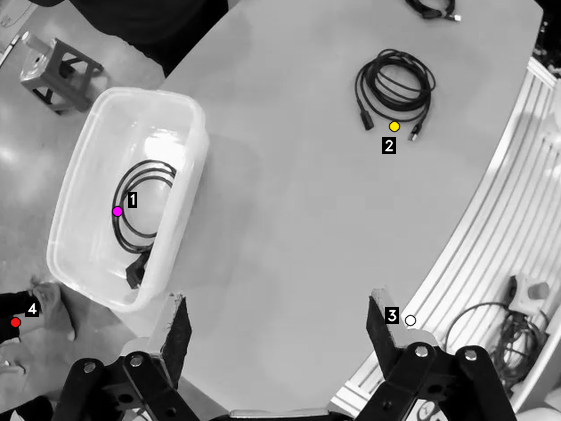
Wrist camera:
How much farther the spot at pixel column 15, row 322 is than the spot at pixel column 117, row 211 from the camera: 56 cm.
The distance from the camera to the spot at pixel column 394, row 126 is 52 cm.
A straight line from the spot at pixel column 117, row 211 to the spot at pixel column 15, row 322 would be 123 cm long.
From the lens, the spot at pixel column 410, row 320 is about 60 cm away.
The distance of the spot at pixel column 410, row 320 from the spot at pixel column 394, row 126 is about 39 cm.
